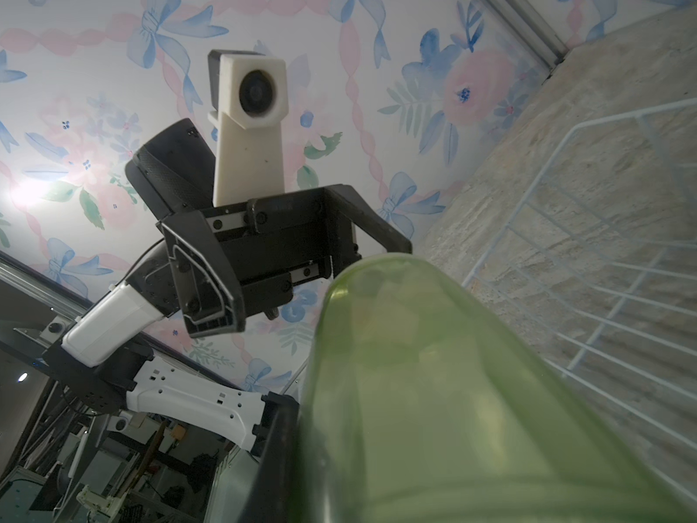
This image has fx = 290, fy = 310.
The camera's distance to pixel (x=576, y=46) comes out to 58.8 cm.
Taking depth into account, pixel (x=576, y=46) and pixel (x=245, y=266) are 70.5 cm apart.
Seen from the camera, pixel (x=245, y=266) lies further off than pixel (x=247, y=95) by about 3.0 cm.
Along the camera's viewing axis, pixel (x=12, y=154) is 49.2 cm out.
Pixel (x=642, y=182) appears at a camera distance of 35.9 cm.
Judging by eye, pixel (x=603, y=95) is 47.0 cm from the camera.
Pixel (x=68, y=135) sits 50.3 cm from the camera.
